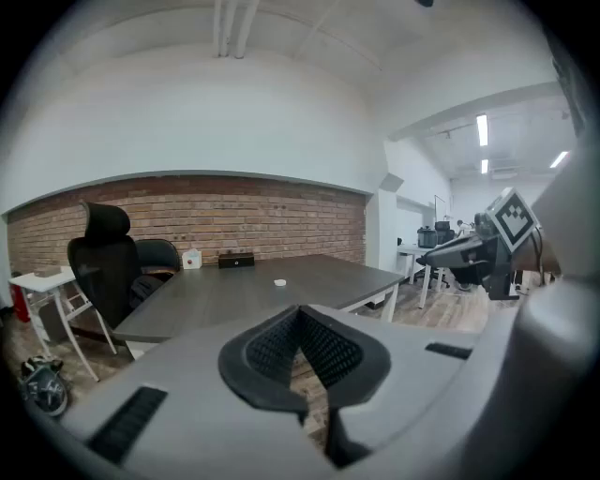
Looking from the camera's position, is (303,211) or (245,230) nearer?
(245,230)

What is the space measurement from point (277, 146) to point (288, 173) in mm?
247

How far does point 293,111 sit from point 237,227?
1184mm

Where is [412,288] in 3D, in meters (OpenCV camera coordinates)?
(1.982, 0.879, 1.989)

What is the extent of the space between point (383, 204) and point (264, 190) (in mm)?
1375

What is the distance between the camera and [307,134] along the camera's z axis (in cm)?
113.0

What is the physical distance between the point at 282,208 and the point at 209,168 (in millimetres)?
654

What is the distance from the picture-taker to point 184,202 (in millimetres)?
873

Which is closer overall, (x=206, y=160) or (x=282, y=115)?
(x=206, y=160)

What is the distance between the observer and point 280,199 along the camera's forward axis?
120.5 centimetres

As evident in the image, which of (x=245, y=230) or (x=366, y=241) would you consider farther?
(x=366, y=241)

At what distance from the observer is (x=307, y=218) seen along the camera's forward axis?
4.351 ft

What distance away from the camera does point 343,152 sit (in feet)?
4.31

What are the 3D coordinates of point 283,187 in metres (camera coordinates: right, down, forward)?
(-0.135, -0.452, 1.210)

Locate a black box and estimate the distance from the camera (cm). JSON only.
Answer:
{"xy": [236, 261], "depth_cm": 92.3}

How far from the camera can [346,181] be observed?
4.391 ft

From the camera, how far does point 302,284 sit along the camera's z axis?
0.64 m

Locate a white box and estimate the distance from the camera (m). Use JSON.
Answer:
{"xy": [192, 261], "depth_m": 0.831}

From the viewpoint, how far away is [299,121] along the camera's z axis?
3.567 feet
